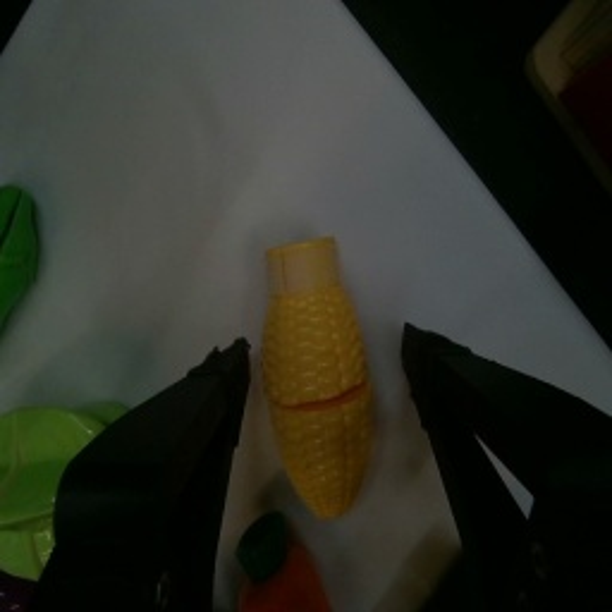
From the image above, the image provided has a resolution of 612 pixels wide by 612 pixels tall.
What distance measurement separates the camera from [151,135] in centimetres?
14.9

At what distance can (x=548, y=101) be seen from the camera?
137mm

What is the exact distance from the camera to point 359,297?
0.476ft

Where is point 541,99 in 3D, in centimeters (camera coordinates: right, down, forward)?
(8.7, -5.7, 13.9)

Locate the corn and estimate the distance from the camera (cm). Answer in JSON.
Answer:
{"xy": [319, 412], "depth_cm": 12.6}

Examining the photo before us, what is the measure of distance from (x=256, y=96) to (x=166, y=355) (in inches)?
3.34

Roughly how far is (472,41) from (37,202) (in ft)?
0.590

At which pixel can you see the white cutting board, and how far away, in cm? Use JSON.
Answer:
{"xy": [455, 168], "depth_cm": 14.0}

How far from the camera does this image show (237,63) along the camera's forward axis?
146mm

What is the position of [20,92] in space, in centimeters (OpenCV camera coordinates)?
(-11.8, -6.5, 15.3)

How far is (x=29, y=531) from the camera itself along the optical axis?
5.18 inches

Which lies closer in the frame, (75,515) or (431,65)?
(75,515)

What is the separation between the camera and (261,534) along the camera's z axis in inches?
5.42

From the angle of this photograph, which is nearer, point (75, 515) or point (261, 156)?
point (75, 515)

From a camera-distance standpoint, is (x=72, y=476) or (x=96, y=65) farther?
(x=96, y=65)

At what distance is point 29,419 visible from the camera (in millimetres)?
141

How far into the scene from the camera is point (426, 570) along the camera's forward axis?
14.5 centimetres

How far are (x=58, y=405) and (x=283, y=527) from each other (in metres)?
0.102

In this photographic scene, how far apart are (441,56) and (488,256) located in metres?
0.060
